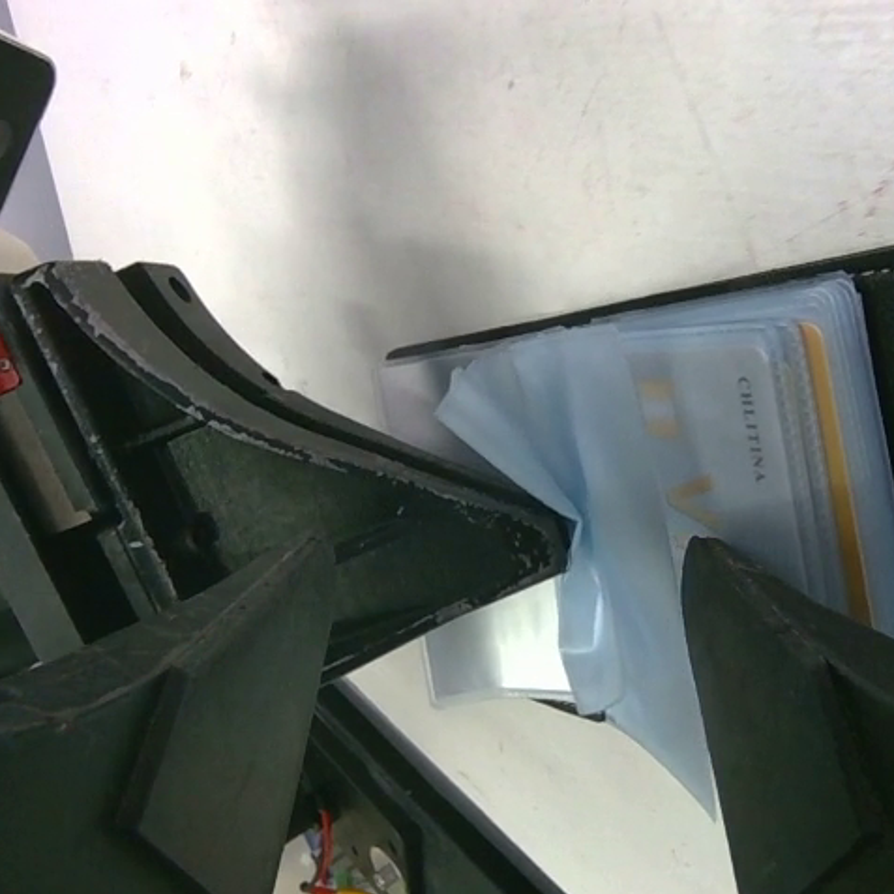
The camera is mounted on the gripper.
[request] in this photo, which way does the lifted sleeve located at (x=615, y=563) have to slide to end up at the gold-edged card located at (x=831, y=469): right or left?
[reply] right
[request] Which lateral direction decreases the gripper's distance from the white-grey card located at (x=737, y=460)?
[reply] right
